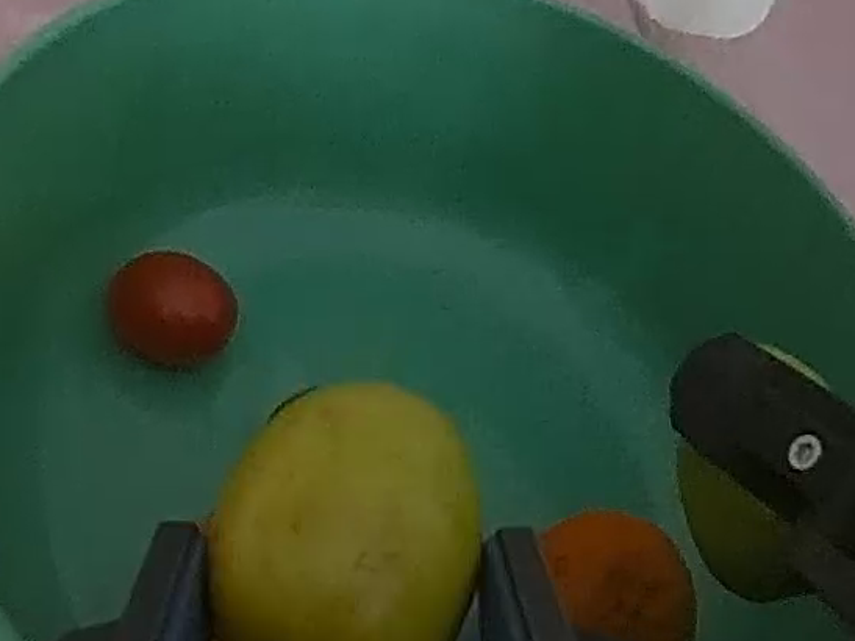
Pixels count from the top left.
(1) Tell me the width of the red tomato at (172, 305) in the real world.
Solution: Around 30 millimeters.
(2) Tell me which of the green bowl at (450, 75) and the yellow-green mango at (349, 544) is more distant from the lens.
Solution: The green bowl.
